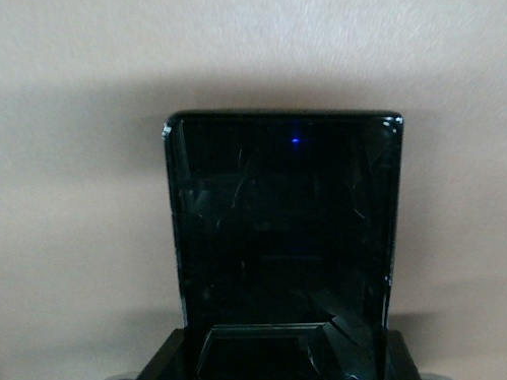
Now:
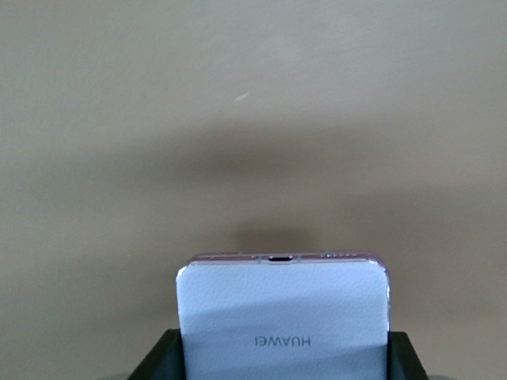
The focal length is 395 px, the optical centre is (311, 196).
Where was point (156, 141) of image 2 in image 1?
out of view
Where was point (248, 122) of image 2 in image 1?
out of view
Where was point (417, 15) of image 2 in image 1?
out of view
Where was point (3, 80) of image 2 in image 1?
out of view
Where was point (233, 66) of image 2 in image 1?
out of view
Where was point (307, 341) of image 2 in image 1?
out of view
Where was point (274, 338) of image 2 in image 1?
out of view
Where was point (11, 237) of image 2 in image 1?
out of view
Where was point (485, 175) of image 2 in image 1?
hidden
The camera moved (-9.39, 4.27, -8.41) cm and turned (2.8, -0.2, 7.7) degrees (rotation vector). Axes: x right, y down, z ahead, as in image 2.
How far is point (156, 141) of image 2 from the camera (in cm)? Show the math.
Same point in image 1: out of view, so can't triangulate
Estimated depth ≈ 20.9 cm
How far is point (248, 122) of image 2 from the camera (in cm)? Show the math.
Same point in image 1: out of view, so can't triangulate
Estimated depth ≈ 21.0 cm
